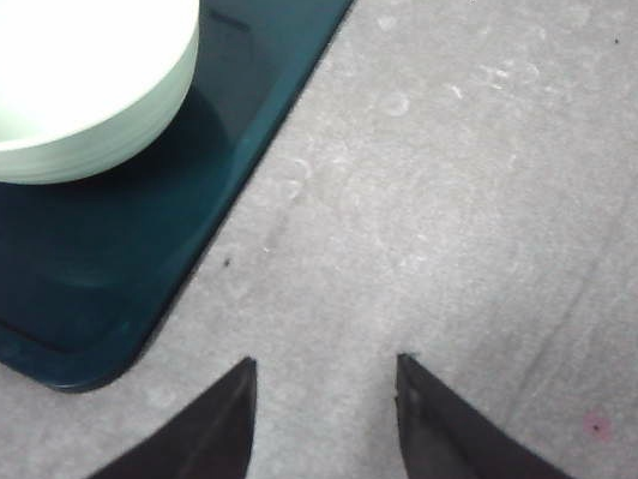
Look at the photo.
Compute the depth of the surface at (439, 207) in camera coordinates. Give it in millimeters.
246 mm
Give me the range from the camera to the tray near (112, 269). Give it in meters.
0.23 m
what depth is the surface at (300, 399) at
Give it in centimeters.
21 cm
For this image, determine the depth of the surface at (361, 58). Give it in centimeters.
29 cm
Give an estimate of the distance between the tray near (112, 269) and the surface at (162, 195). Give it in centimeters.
4 cm
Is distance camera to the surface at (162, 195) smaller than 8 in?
No
